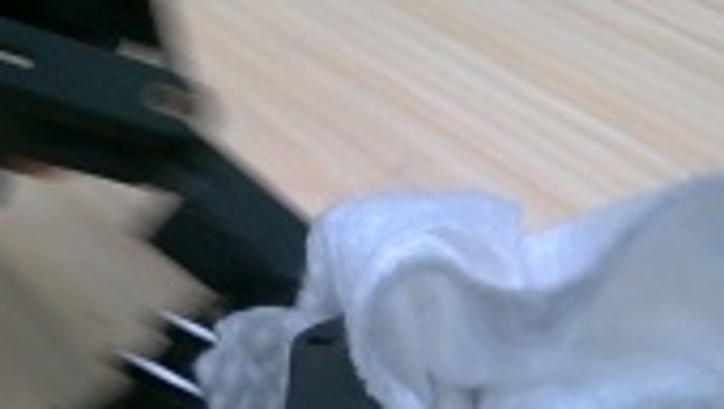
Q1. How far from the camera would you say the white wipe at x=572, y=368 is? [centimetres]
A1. ~8.5 centimetres.

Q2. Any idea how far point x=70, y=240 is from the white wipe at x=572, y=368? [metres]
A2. ~0.148 metres.

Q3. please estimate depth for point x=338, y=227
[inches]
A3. ~3.7 inches.

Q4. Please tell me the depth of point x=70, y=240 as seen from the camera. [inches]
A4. ~8.1 inches.

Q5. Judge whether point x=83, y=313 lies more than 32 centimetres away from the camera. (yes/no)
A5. No.

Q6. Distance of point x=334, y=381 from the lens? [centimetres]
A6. ~8.4 centimetres.

